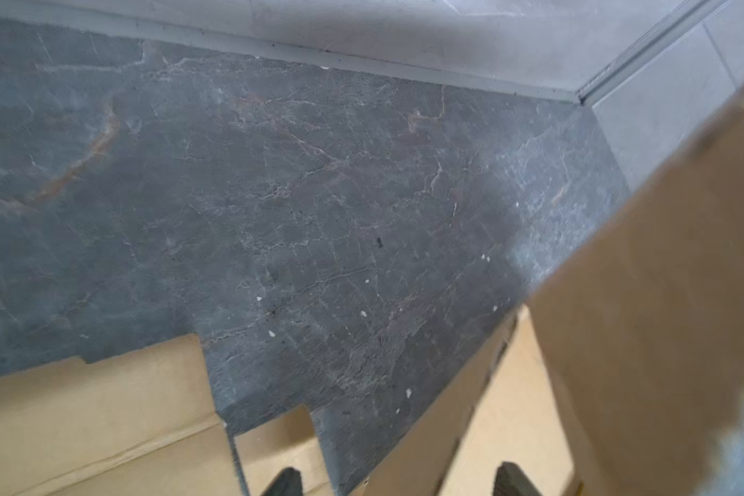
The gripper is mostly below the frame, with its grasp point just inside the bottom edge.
For alignment with the cardboard located at x=281, y=443, would you move the gripper left or right?
1: left
2: right
1: left
The cardboard located at x=281, y=443 — how far ahead of the fingertips along the approach axis?
1: 88 millimetres
2: 169 millimetres
3: 324 millimetres
1: 88 millimetres
